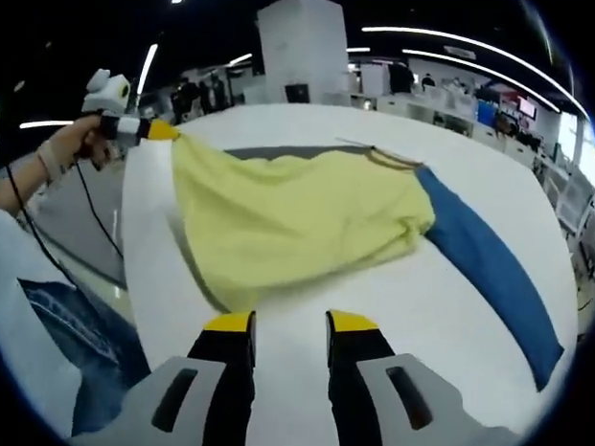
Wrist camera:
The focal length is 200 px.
point x=236, y=186 camera depth - 28cm.
point x=406, y=143 ↔ point x=218, y=199 distance - 52cm.
camera range to point x=149, y=138 - 21cm.
viewer distance to point x=406, y=143 - 49cm.
point x=403, y=240 observed depth - 21cm.
deeper of point x=372, y=207 and point x=443, y=326 - Point x=372, y=207.
